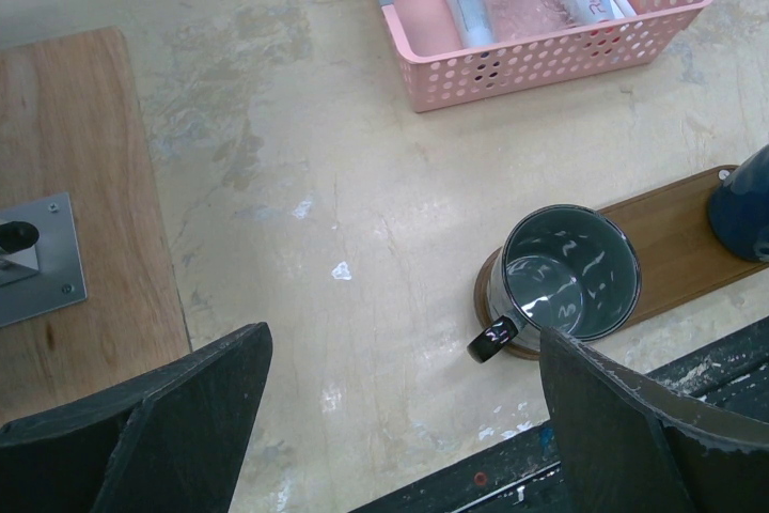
Q: Is it a move to the right to line the TCP up with the metal bracket located at x=19, y=289?
A: no
Q: Looking down the gripper's axis, how far ahead of the tips is the metal bracket located at x=19, y=289, in centimetres? Digits only.
A: 14.4
Q: how much left or right till im lined up with the pink lattice plastic basket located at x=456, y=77
Give it in centimetres. Digits only. Positive means right.
A: 3.3
Q: find the forward offset of the pink lattice plastic basket from the fingertips along the tool axis
Give it in centimetres. Digits only.
A: 31.2
